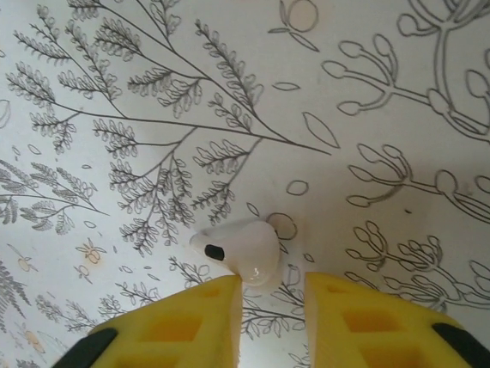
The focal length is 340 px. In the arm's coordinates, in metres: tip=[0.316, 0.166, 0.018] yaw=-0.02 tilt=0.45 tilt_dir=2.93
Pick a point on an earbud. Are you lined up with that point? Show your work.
Earbud: at (246, 249)
Spot straight below the gripper: (283, 274)
Gap right in the picture ≈ -0.008 m
Gap up in the picture ≈ 0.011 m
Picture right, in the arm's axes = (cos(yaw), sin(yaw)) = (cos(-0.02), sin(-0.02)) = (1.000, -0.020)
Picture up, in the arm's axes = (-sin(yaw), cos(yaw)) = (0.020, 1.000)
Move = gap right × picture right + gap up × picture up = -0.008 × (1.000, -0.020) + 0.011 × (0.020, 1.000) = (-0.008, 0.011) m
New position = tip + move = (0.316, 0.166) + (-0.008, 0.011) = (0.308, 0.177) m
Distance to move = √((-0.008)² + 0.011²) = 0.014 m
Lined up (within 0.02 m)? 0.014 < 0.02, so yes
